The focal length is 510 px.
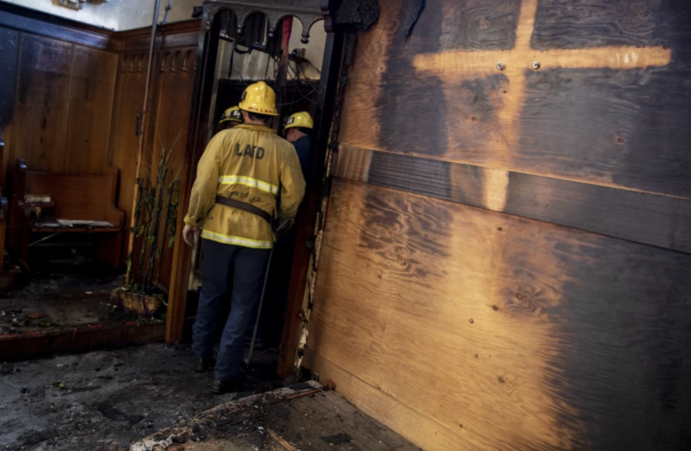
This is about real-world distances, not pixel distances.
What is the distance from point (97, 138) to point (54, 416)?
14.8ft

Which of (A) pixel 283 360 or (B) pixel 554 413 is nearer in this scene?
(B) pixel 554 413

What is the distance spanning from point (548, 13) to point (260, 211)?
7.63ft

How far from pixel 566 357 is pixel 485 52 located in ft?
5.67

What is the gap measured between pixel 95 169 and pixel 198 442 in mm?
5223

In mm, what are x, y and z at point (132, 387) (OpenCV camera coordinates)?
(-1627, 1244, 3953)

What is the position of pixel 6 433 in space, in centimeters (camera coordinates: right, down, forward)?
(-208, 128, 318)

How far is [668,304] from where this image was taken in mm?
2234

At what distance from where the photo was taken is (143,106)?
615 cm

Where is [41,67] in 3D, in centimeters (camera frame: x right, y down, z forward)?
(-377, -196, 639)

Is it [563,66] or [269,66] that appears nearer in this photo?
[563,66]

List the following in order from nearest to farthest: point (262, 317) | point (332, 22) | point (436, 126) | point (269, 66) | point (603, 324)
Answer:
point (603, 324) → point (436, 126) → point (332, 22) → point (262, 317) → point (269, 66)

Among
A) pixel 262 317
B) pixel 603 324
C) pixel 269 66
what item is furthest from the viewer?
pixel 269 66

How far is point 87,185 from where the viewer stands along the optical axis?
6607 millimetres

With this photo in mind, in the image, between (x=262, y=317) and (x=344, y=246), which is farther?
(x=262, y=317)

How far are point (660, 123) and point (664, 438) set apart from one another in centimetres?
139

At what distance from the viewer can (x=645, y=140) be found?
2315mm

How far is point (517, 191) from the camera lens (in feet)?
8.89

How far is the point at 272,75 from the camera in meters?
6.65

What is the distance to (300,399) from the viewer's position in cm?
352

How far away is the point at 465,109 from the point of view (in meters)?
3.00

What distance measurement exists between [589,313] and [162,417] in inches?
111

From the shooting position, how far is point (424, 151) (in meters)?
3.22
